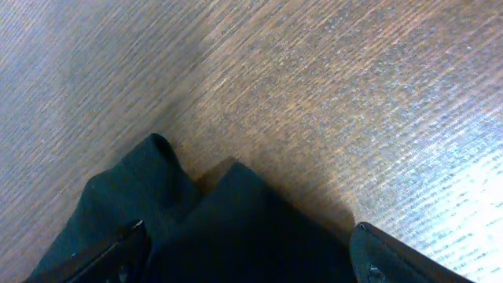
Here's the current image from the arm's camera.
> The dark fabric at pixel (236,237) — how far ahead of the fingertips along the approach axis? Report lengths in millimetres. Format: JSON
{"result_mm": 7}
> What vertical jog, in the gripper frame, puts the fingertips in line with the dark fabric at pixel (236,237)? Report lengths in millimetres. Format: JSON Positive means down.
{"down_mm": 9}
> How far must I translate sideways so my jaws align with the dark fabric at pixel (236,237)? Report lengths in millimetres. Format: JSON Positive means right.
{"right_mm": -5}
